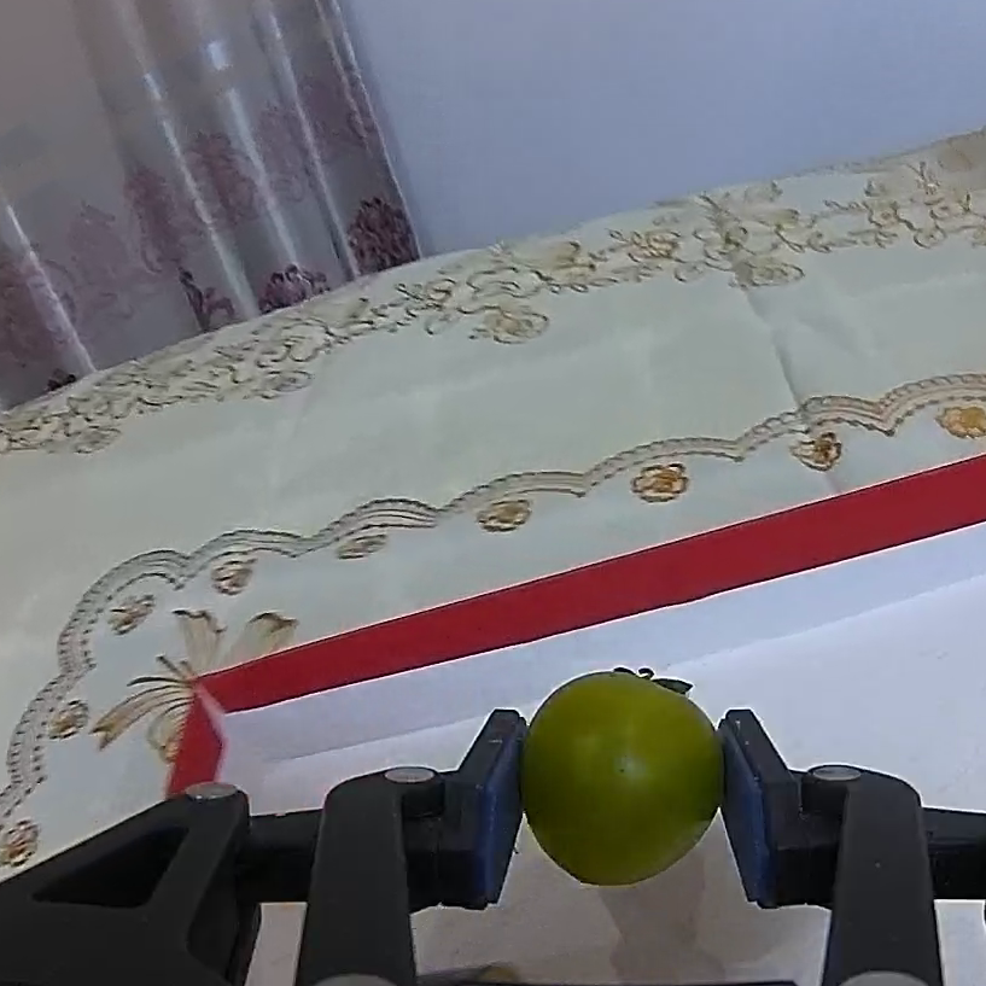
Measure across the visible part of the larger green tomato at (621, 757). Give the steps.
Physical span ≈ 3.3 cm
Opposite edges: (621, 670), (621, 884)
Apparent span = 884 - 670 = 214 px
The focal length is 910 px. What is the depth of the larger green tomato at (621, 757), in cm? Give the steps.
Depth = focal length * physical span / apparent span = 910 * 3.3 / 214 = 14.0 cm
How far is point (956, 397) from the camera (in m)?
0.293
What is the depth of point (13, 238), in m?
0.702
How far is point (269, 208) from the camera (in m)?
1.041
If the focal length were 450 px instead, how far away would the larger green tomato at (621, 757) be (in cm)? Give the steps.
Depth = focal length * physical span / apparent span = 450 * 3.3 / 214 = 6.9 cm
